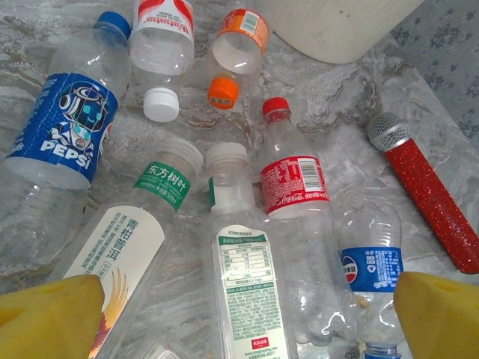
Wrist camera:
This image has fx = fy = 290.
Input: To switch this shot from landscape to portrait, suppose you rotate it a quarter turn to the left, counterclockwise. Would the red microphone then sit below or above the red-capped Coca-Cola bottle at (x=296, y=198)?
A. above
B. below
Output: A.
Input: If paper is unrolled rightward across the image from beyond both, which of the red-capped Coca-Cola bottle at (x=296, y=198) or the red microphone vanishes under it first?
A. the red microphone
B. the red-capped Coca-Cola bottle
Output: B.
